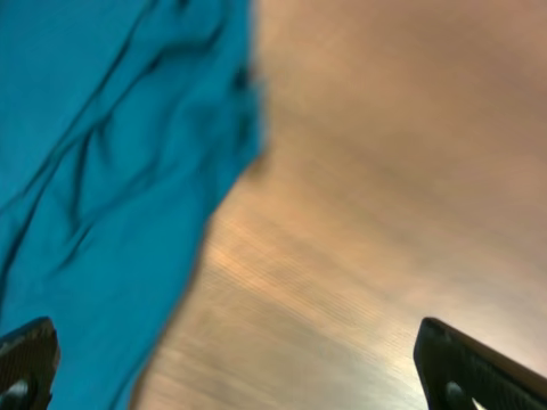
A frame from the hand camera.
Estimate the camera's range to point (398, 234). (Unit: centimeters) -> 33.3 cm
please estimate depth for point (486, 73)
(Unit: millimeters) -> 371 mm
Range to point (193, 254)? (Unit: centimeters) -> 26.5 cm
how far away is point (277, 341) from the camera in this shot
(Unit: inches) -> 11.7 in
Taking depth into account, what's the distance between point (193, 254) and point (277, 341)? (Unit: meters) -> 0.101 m
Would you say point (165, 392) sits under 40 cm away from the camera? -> yes
